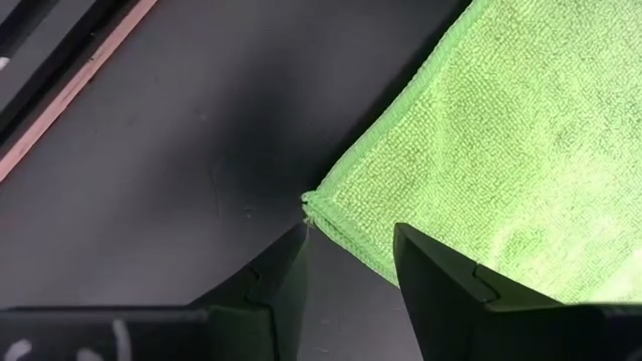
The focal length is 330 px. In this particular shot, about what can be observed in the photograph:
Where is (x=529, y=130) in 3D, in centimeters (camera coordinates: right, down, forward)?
(9.0, -2.3, 14.0)

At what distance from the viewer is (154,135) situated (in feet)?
0.403

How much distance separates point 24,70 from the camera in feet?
0.318

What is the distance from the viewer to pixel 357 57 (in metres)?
0.128

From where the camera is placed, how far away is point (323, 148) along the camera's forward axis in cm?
13.4

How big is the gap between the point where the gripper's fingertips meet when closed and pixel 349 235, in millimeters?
20

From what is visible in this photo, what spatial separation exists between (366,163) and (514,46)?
7.8cm

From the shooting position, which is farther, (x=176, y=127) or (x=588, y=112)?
(x=588, y=112)

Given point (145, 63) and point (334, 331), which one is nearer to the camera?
point (145, 63)

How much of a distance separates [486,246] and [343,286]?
0.069 m

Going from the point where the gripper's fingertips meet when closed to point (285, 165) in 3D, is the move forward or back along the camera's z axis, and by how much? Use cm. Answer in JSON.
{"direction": "forward", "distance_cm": 2.4}

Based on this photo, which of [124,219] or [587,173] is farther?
[587,173]

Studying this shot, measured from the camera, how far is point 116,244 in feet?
0.425

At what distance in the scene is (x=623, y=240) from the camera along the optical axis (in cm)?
16.5

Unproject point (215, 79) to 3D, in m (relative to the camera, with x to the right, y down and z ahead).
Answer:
(-0.041, -0.039, 0.122)

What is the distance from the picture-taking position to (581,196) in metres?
0.154

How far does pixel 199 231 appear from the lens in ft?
0.439

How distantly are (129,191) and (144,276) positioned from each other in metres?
0.037

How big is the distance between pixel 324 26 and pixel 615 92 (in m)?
0.134

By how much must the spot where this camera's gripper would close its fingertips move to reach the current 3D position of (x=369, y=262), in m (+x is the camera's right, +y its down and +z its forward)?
(0.009, 0.014, 0.027)

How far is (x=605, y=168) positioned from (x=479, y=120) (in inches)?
2.90

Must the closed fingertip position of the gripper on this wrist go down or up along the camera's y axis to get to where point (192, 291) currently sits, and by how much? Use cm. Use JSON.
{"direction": "down", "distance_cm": 2.8}

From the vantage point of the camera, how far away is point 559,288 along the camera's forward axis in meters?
0.165

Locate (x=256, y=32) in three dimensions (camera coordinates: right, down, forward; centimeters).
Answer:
(-2.5, -5.6, 12.0)
